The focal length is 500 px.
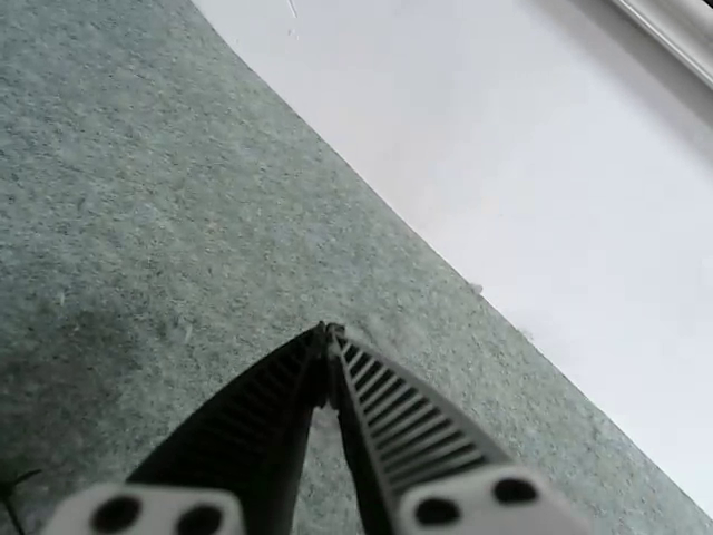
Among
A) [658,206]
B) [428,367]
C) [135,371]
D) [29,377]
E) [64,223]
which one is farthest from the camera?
[658,206]

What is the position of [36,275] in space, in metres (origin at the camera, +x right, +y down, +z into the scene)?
(-0.141, 0.004, 0.221)

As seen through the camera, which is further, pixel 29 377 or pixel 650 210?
pixel 650 210

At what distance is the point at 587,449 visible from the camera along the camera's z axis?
1.322 ft

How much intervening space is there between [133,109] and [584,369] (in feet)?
1.396

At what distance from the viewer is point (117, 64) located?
1.197 feet

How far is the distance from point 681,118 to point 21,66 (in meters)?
0.448

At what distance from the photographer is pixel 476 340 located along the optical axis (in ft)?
1.351

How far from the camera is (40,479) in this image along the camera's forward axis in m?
0.173

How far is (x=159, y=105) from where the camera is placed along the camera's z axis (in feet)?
1.192

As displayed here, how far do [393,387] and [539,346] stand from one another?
405 mm

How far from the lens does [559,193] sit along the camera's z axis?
0.422 metres

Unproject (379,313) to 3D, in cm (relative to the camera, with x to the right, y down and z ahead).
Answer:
(1.5, 3.3, 35.5)

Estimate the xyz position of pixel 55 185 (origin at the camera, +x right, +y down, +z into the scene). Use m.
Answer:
(-0.156, -0.042, 0.260)

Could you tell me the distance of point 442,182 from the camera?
458 mm

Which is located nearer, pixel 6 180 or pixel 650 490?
pixel 6 180

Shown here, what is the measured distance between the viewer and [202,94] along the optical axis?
1.340 ft

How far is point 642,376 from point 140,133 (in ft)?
1.458

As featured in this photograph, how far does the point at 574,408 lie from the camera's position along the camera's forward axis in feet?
1.422

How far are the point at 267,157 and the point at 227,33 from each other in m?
0.182

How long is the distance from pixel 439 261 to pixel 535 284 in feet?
0.287

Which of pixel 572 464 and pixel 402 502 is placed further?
pixel 572 464

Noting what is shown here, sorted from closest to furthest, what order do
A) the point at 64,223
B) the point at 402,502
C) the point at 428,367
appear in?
the point at 402,502 < the point at 64,223 < the point at 428,367
